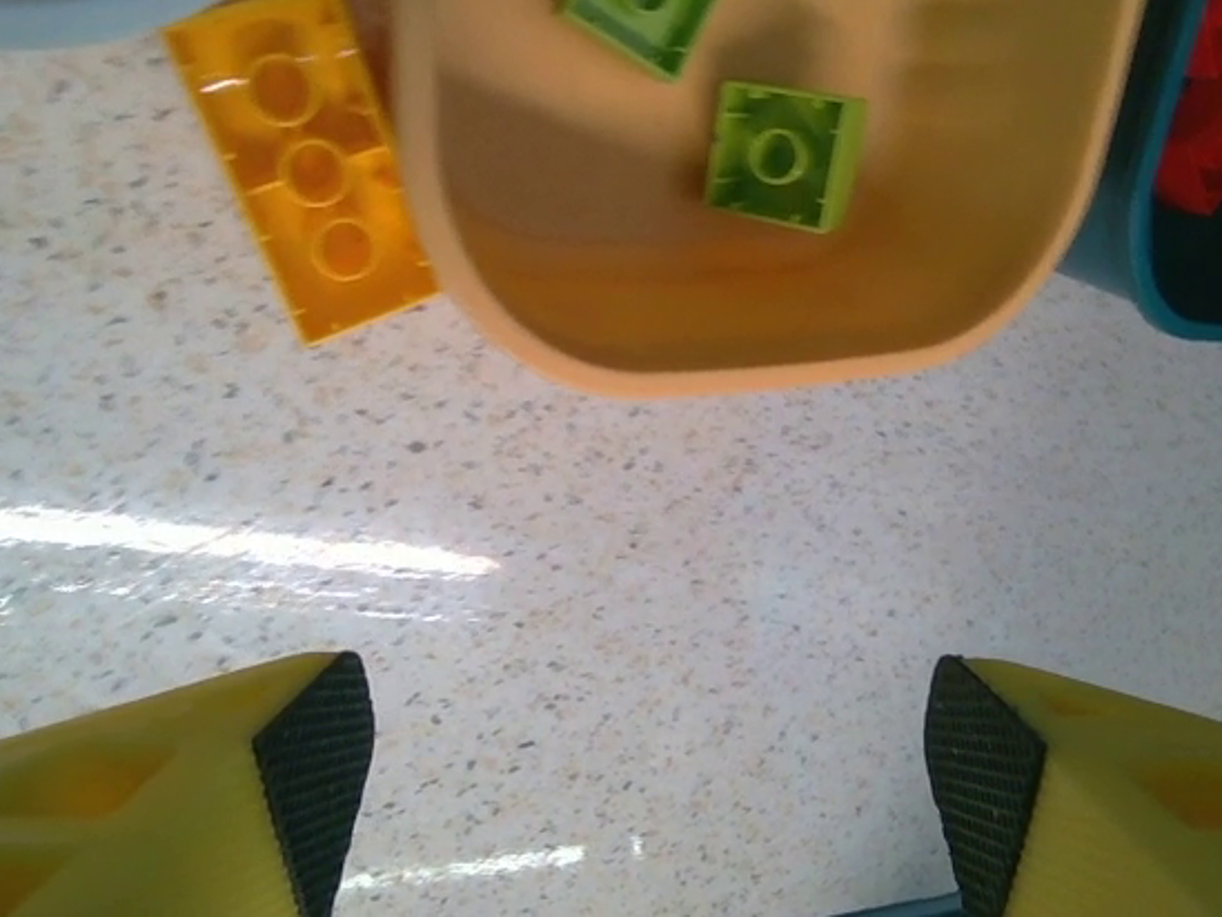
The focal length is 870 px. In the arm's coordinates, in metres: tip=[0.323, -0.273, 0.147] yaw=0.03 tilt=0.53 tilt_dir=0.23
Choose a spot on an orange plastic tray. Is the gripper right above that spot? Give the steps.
Orange plastic tray: pixel (593, 272)
Spot straight below the gripper: (366, 344)
Offset right in the picture ~ 0.054 m
Offset up in the picture ~ 0.012 m
Picture right, in the arm's axes = (cos(yaw), sin(yaw)) = (cos(0.03), sin(0.03)) = (1.000, 0.030)
Picture up, in the arm's axes = (-sin(yaw), cos(yaw)) = (-0.030, 1.000)
Move = offset right * picture right + offset up * picture up = 0.054 * (1.000, 0.030) + 0.012 * (-0.030, 1.000) = (0.054, 0.014) m
Goal = tip + move = (0.323, -0.273) + (0.054, 0.014) = (0.377, -0.259) m
Distance to move = sqrt(0.054**2 + 0.014**2) = 0.056 m
Lined up (within 0.02 m)? 0.056 >= 0.02, so no
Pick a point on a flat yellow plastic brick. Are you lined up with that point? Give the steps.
Flat yellow plastic brick: pixel (314, 161)
Spot straight below the gripper: (366, 344)
Offset right in the picture ~ -0.010 m
Offset up in the picture ~ 0.045 m
Picture right, in the arm's axes = (cos(yaw), sin(yaw)) = (cos(0.03), sin(0.03)) = (1.000, 0.030)
Picture up, in the arm's axes = (-sin(yaw), cos(yaw)) = (-0.030, 1.000)
Move = offset right * picture right + offset up * picture up = -0.010 * (1.000, 0.030) + 0.045 * (-0.030, 1.000) = (-0.011, 0.045) m
Goal = tip + move = (0.323, -0.273) + (-0.011, 0.045) = (0.312, -0.228) m
Distance to move = sqrt((-0.011)**2 + 0.045**2) = 0.046 m
Lined up (within 0.02 m)? 0.046 >= 0.02, so no
